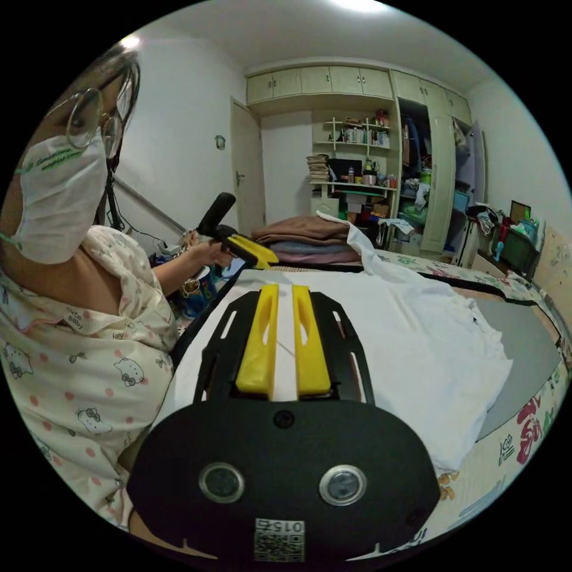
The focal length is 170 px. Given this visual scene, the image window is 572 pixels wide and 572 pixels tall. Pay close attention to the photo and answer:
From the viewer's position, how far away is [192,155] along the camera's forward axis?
1.769 meters

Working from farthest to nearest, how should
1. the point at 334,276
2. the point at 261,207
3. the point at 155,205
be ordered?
the point at 261,207
the point at 155,205
the point at 334,276

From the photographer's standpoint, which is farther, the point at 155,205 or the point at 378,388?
the point at 155,205

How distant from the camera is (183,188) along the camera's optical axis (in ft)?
5.902

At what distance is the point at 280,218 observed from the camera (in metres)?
4.169

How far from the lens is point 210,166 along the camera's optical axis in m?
2.151

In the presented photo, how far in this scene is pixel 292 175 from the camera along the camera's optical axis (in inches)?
142.09

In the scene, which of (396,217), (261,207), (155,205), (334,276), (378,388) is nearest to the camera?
(378,388)

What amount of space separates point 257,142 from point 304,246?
4.205 metres

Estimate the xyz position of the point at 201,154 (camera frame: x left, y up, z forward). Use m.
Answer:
(1.334, 2.116, 1.900)

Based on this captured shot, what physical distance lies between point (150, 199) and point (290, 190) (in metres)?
3.278

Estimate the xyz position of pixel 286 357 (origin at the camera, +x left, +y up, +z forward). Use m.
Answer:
(0.000, -0.167, 0.405)

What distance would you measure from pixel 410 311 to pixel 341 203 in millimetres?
3466

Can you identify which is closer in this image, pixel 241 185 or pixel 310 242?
pixel 310 242

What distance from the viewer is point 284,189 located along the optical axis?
3832mm

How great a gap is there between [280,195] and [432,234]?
3.726m

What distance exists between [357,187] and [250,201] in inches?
92.90

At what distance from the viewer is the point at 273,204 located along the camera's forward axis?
161.51 inches

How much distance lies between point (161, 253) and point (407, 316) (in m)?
2.092

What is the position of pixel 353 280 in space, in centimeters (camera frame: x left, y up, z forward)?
(-30.7, 4.9, 74.9)

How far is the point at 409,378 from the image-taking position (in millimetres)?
329

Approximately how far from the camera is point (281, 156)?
3.455 m
